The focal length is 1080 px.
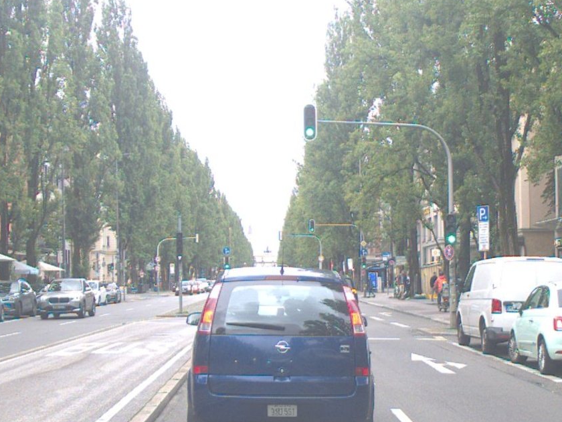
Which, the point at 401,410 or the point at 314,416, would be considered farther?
the point at 401,410

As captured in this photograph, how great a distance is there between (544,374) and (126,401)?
25.9 ft

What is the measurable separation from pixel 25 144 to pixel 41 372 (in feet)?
176

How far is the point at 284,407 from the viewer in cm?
884

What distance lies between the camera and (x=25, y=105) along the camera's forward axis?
71.5 m

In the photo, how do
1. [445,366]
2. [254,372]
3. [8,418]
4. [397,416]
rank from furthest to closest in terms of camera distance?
[445,366] > [397,416] > [8,418] > [254,372]

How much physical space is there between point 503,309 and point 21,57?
4581cm

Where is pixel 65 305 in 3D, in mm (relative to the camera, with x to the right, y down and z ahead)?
(-9040, 3790, 45439)

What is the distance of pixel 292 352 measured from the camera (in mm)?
8865

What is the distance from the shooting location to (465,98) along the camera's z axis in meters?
45.2

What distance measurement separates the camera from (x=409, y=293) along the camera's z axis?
72348 mm

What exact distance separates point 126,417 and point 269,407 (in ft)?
8.82

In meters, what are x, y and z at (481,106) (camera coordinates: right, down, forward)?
(9.38, -4.63, 50.73)

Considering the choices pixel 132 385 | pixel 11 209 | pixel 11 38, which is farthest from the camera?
pixel 11 209

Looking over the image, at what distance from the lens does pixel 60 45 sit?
75.2 m

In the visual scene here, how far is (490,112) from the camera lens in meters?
44.4

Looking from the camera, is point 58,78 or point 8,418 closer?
point 8,418

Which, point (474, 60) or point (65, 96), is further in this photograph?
point (65, 96)

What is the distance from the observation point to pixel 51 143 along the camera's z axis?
77.8m

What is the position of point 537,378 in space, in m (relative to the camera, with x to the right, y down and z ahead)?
(4.03, 2.49, 16.81)

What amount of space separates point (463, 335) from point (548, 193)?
48062mm

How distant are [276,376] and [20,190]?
182 feet

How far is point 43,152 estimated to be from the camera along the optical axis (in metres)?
73.4
